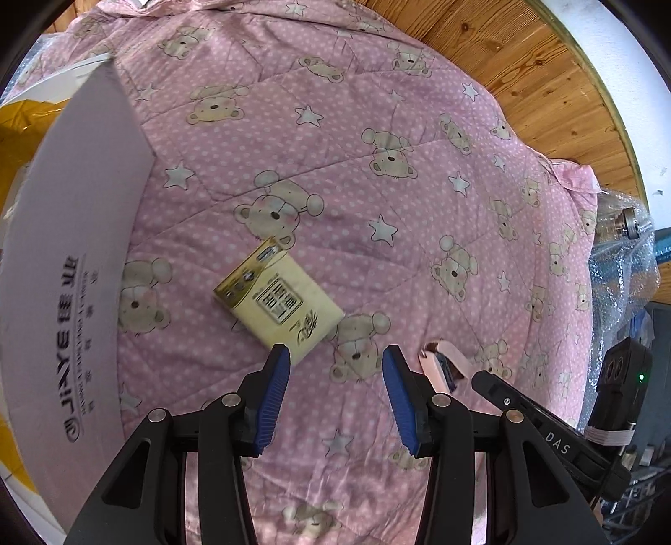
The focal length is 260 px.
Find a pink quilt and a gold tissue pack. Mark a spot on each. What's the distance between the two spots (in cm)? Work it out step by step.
Pink quilt: at (306, 123), depth ≈ 20.3 cm
Gold tissue pack: at (269, 292), depth ≈ 15.9 cm
Gap across the image ≈ 15.4 cm
Depth gap = 20.3 - 15.9 = 4.4 cm
Total distance = √(gap across the image² + depth gap²) = √(15.4² + 4.4²) = 16.0 cm
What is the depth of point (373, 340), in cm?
20.6
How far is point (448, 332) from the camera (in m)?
0.232
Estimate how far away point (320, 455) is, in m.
0.181
